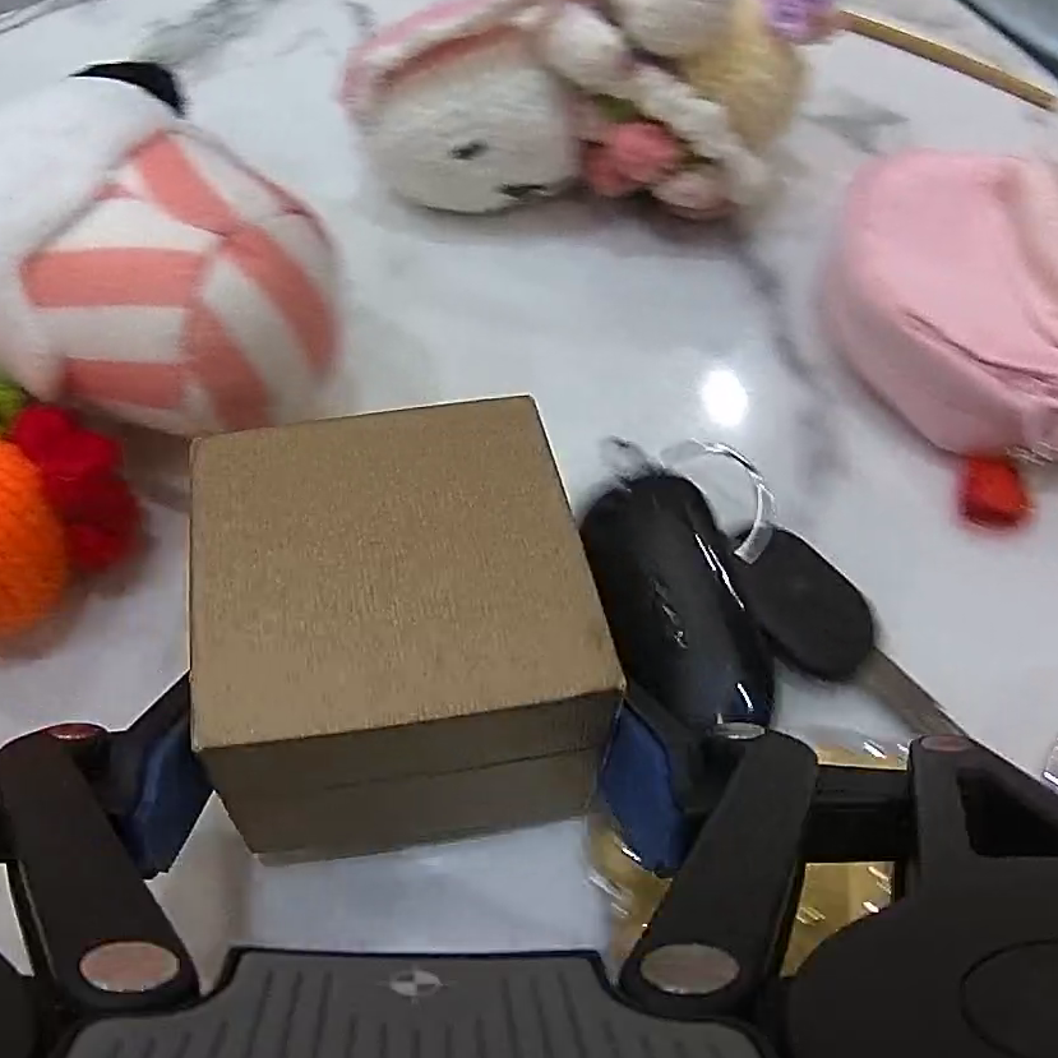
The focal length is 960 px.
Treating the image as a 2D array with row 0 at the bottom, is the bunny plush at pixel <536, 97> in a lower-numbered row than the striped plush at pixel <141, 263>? no
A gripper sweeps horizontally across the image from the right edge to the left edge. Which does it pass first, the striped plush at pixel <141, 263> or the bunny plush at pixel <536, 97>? the bunny plush
